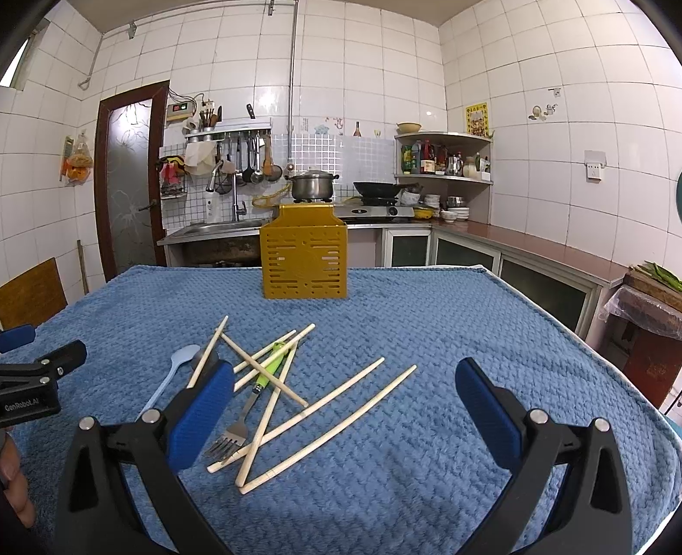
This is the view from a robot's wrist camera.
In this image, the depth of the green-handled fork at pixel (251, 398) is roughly 23.2 centimetres.
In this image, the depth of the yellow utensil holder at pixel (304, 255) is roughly 44.6 centimetres.
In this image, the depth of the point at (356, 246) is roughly 145.8 centimetres.
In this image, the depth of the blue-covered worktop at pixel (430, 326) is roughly 37.4 centimetres.
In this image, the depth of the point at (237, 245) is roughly 129.2 centimetres.
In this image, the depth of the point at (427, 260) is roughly 155.3 centimetres.
